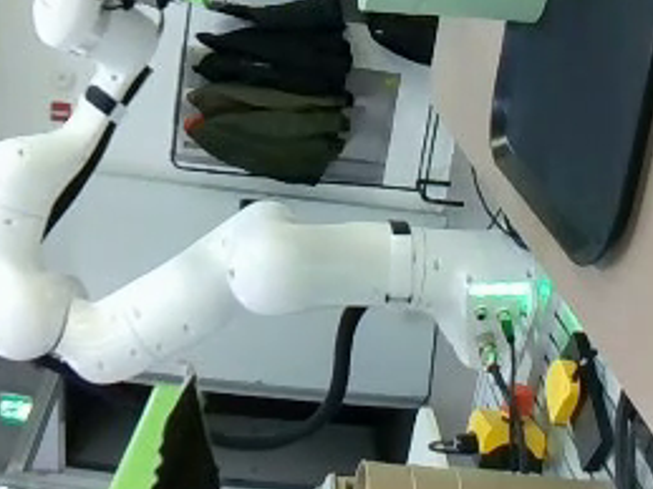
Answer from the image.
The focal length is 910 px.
From this vantage point, how far off is the point at (399, 248) in feet? Roughly is fine. Don't use digits.
Answer: Four feet
Taking depth into account, what's the distance between the point at (611, 185) and the point at (399, 248) in feet? Roughly is fine. Don't use digits.
Answer: Two feet
camera to the point at (225, 6) distance pls
[feet] Roughly is fine. Don't use digits.
Answer: Fourteen feet
How far is the point at (611, 185) from where the picture was taken in feet? Roughly is fine. Don't use digits.
Answer: Two feet
farther from camera: the point at (555, 303) than the point at (258, 36)?
Answer: No
What's the camera's distance to the point at (278, 485) in feet? Roughly is fine. Don't use digits.
Answer: Eighteen feet
The point at (165, 190) is how far from the camera in feet? Roughly is fine. Don't use digits.
Answer: Fifteen feet
